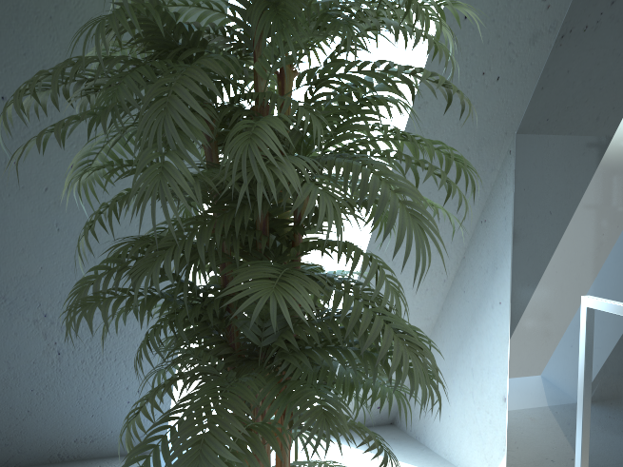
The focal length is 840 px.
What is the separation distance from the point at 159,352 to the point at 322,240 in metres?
0.40

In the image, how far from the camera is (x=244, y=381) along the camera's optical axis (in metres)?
1.60

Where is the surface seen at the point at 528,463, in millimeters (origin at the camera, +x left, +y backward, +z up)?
(-778, -2962, -826)

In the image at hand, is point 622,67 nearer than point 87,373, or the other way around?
point 622,67

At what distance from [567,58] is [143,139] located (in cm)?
169

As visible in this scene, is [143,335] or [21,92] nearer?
[21,92]

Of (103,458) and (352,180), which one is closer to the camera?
(352,180)

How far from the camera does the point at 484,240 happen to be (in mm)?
3228

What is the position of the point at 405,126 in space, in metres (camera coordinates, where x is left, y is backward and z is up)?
(-0.32, -2.87, 0.36)

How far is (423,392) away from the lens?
146cm

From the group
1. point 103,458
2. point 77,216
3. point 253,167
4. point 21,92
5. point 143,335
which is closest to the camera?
point 253,167

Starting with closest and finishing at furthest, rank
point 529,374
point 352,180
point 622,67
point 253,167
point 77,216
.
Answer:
point 253,167 → point 352,180 → point 622,67 → point 77,216 → point 529,374

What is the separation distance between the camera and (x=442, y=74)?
276 cm

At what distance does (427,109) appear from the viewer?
284 cm

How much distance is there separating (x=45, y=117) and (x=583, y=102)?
1.64 m

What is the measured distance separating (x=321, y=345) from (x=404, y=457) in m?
1.93

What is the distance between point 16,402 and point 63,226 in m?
0.89

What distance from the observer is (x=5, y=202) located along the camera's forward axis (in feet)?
8.71

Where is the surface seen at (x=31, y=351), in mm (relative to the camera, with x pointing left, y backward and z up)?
(1011, -3107, -429)

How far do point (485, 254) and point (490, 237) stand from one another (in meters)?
0.08

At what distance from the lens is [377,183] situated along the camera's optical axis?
1.50 m

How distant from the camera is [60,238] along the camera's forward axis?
9.19ft

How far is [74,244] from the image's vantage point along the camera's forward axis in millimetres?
2834
